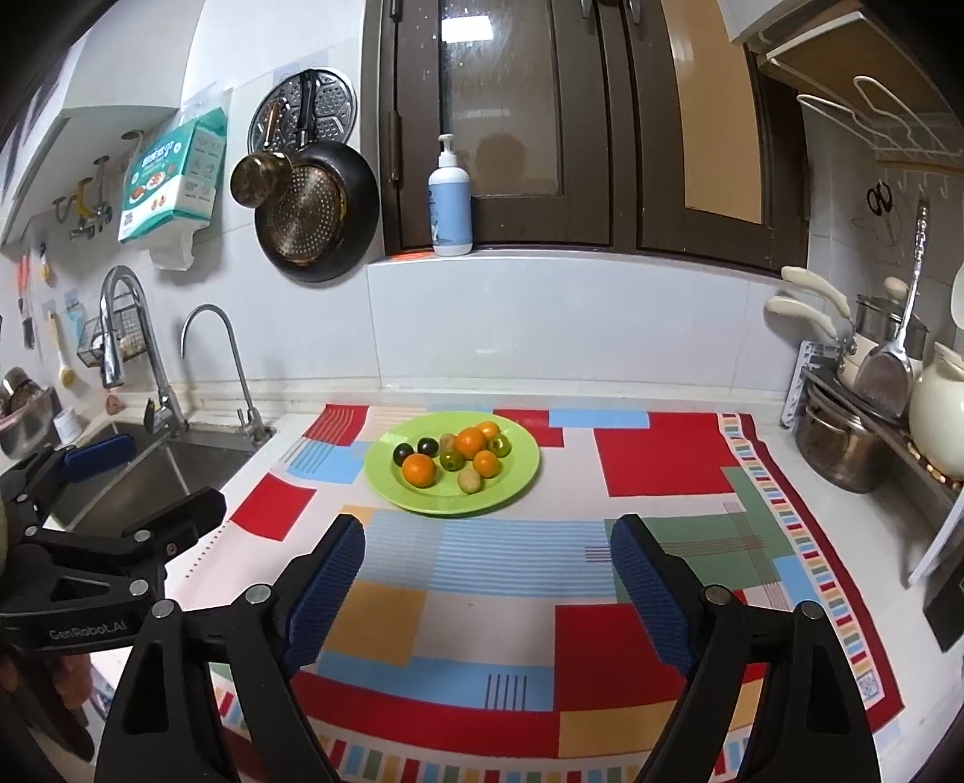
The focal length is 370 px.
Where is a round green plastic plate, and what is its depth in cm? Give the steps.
Location: (518, 477)
Edge pixels: (364, 464), (540, 464)
Size in the image = 540 - 364 = 176 px
Actual size ≈ 21.7 cm
Depth = focal length * actual size / size in the image = 370 * 21.7 / 176 = 45.6 cm
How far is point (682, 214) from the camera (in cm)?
46.3
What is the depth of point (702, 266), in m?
0.474
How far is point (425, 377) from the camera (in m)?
0.581
